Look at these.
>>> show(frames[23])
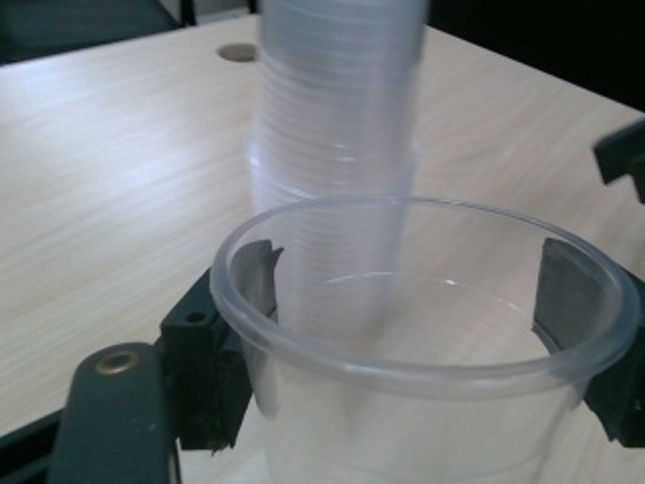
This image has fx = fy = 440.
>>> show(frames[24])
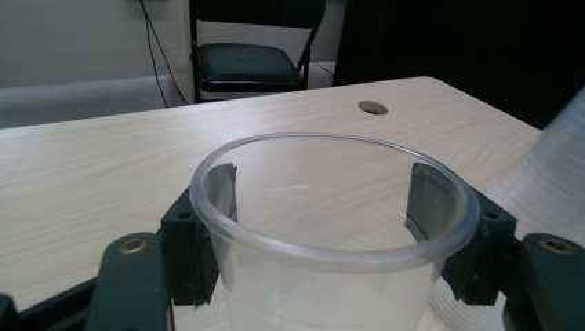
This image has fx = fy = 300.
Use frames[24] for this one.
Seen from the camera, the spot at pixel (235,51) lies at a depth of 1.250 m.
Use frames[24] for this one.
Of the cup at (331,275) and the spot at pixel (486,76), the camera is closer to the cup at (331,275).
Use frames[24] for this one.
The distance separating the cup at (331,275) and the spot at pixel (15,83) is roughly 1.524 m.
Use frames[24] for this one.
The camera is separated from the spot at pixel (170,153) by 0.326 m.
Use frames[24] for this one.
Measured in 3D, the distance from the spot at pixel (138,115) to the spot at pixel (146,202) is 0.157 m.
